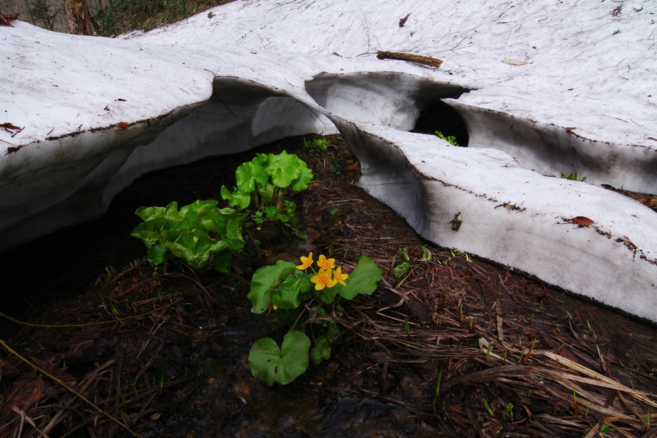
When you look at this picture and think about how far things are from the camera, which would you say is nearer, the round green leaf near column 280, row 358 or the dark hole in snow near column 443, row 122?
round green leaf
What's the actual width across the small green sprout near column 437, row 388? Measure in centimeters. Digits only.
0.5
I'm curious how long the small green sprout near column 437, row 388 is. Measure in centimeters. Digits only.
5.1
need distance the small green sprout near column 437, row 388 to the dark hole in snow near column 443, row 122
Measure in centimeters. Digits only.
121.4
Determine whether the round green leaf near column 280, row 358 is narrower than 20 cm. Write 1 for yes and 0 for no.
1
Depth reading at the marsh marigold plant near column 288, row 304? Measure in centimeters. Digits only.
56.4
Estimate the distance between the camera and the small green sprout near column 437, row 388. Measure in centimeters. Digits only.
50.8
